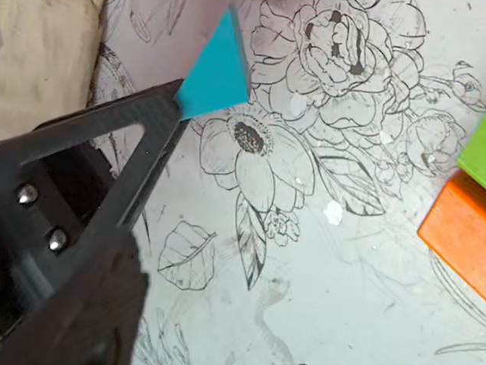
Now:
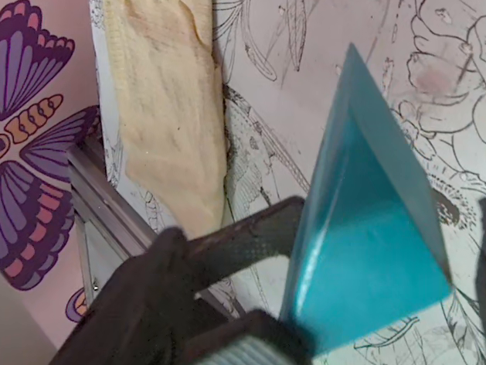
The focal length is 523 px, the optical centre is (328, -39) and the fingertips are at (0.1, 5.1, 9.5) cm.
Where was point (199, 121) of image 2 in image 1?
[71, 71]
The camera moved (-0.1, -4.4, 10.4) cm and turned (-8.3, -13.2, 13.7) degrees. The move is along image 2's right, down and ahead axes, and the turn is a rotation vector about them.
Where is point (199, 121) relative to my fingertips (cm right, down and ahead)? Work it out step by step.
Same point in image 1: (71, 71)
Lens distortion: small
With the camera's turn undone = (71, 71) rotated by (8.3, 13.2, -13.7) degrees = (232, 27)
Parallax in y = 27 - 121 = -94 px
Pixels from centre = 27 - (-39) = 66 px
Depth = (focal length × move down - pixels from centre × move ahead) / parallax = (523 × (-4.4) - 66 × 10.4) / (-94) = (-2301.2 - 686.4) / (-94) = -2987.6 / (-94) = 31.8 cm
Right of the camera ≈ -7.9 cm
Down from the camera ≈ 9.1 cm
Offset = (right, down, depth) - fingertips = (-7.9, 9.1, 31.8) - (0.1, 5.1, 9.5) = (-8.0, 4.0, 22.3) cm
If I closed now, would that point be between the fingertips? no
